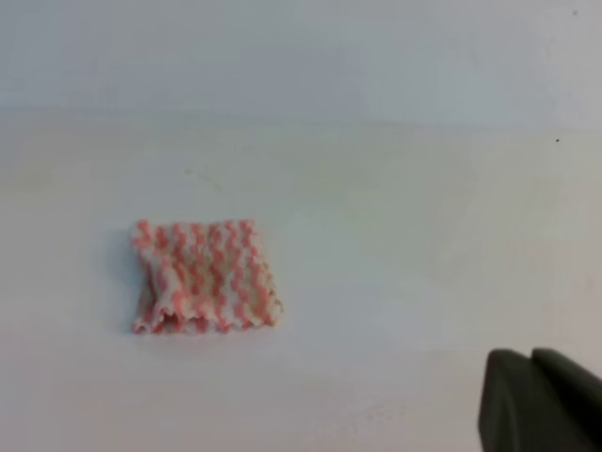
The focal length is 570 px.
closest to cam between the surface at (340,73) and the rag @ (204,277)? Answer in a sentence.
The rag @ (204,277) is in front.
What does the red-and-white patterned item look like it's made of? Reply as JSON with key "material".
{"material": "fabric"}
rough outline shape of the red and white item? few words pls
roughly square, uneven left edge
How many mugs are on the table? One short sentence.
There are no mugs in view.
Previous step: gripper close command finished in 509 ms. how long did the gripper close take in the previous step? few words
509 ms
